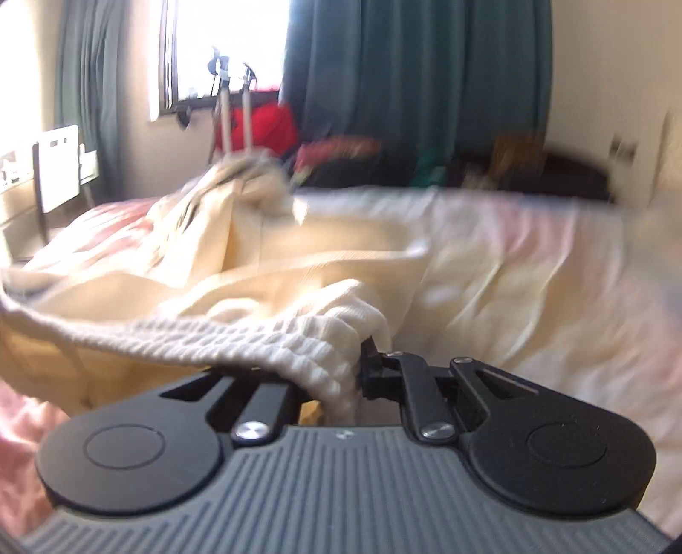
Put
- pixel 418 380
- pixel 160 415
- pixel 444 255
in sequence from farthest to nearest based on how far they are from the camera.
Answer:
pixel 444 255 → pixel 418 380 → pixel 160 415

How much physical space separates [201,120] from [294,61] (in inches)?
24.16

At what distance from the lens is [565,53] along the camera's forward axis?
124.4 cm

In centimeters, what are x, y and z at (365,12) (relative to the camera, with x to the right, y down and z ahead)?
(9.1, -131.5, 126.5)

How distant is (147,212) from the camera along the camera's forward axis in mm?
576

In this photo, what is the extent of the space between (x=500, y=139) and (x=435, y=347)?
1617mm

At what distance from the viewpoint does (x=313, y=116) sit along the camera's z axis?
148.4 centimetres

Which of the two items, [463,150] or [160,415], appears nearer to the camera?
[160,415]

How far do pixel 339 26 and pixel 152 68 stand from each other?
3.638ft

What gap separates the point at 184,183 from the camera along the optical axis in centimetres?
164.3

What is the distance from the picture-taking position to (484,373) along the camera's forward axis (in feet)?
0.269

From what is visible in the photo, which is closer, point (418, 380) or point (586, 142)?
point (418, 380)

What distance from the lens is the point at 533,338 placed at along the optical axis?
324mm

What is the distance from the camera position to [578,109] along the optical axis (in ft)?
4.242

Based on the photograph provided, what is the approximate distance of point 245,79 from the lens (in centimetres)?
110.9

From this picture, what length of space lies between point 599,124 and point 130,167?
270.8 cm

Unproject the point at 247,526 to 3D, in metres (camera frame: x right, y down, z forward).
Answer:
(-0.014, 0.037, 0.032)

